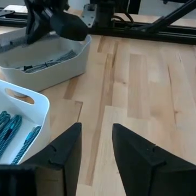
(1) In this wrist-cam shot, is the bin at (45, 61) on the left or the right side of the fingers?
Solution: left
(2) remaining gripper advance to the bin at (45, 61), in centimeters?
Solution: 36.3
